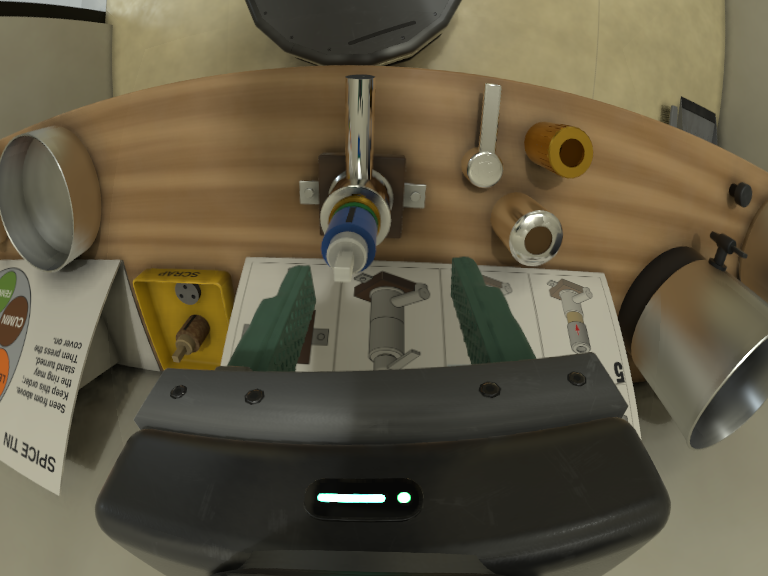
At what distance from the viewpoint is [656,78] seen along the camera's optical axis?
85.0 centimetres

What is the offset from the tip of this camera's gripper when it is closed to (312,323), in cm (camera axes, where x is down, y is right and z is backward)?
(3.8, -6.7, -16.6)

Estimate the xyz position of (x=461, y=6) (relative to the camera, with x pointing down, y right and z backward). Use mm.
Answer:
(-846, 233, -807)

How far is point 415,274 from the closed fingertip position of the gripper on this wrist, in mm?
201

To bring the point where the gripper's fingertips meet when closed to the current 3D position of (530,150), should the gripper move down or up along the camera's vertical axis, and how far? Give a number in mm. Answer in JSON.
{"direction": "up", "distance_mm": 127}

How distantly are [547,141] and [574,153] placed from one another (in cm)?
5.0

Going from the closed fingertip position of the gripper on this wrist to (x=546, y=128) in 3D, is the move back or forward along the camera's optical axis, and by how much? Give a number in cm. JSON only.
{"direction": "forward", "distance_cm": 10.6}

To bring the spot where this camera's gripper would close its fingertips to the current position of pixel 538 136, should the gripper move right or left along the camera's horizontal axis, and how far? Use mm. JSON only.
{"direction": "right", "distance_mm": 141}

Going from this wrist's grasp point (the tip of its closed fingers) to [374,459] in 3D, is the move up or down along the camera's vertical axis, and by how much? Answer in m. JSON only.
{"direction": "down", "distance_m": 0.033}

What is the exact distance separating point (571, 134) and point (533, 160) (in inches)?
2.37

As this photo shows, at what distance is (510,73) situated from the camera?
908 millimetres

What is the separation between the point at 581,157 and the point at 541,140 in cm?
4.4

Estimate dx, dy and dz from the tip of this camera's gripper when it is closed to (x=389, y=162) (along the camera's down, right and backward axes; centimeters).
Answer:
(-10.9, 0.6, -14.0)

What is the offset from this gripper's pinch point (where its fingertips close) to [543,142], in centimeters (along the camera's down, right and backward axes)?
(-12.2, 13.9, -10.2)

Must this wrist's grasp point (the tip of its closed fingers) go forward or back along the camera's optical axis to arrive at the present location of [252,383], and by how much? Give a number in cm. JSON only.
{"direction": "back", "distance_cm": 8.9}

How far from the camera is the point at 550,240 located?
312mm

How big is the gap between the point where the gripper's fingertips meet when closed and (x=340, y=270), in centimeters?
3.1

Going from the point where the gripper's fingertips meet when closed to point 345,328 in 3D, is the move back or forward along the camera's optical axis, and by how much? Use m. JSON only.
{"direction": "forward", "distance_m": 0.165}

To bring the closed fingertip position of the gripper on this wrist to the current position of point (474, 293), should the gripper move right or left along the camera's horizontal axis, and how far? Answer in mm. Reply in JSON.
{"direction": "right", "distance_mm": 35}

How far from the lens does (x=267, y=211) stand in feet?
1.137
